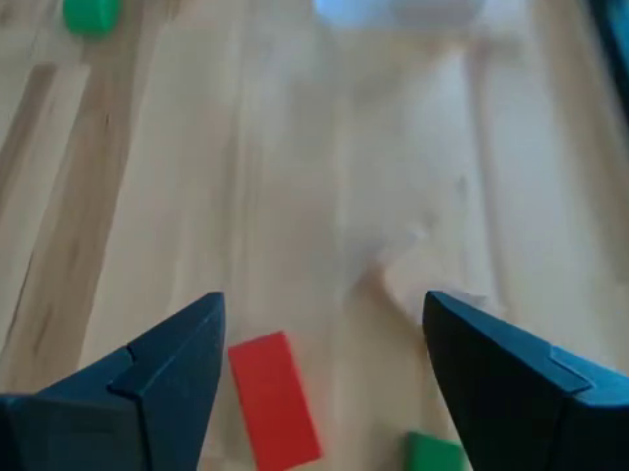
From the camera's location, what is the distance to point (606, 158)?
0.278 meters

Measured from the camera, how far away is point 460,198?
10.40 inches

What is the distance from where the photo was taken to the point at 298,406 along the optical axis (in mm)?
200

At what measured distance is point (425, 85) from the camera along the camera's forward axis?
300 millimetres

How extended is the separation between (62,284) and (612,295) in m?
0.308

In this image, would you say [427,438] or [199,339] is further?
[427,438]

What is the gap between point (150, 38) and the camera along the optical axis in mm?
314

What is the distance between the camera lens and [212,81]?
0.298 meters

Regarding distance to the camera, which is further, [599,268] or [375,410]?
[599,268]

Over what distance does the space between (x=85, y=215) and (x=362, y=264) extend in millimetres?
170

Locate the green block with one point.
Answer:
(434, 453)

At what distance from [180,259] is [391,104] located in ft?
0.568

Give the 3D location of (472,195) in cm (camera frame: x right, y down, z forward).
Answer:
(9.6, -2.4, 26.5)

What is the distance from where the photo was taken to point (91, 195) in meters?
0.258

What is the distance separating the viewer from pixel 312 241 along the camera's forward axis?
0.822 ft

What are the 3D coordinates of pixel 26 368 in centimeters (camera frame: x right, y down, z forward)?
(-15.4, 7.1, 21.6)

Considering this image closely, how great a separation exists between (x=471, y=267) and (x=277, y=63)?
193 millimetres

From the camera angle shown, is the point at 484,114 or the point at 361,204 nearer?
the point at 361,204
